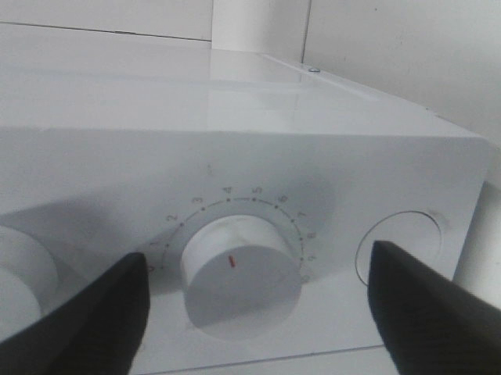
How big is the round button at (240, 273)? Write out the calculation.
Actual size ≈ 3.9 cm
Endpoints: (234, 215), (247, 337)
Size in the image = √((247 − 234)² + (337 − 215)²) = 123 px
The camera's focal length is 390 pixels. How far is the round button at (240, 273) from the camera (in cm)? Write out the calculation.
Depth = focal length × actual size ÷ size in the image = 390 × 3.9 ÷ 123 = 12.4 cm
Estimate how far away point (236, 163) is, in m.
0.120
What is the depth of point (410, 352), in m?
0.090
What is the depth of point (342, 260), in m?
0.142
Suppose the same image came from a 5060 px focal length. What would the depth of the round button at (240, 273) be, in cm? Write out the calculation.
Depth = focal length × actual size ÷ size in the image = 5060 × 3.9 ÷ 123 = 160.4 cm
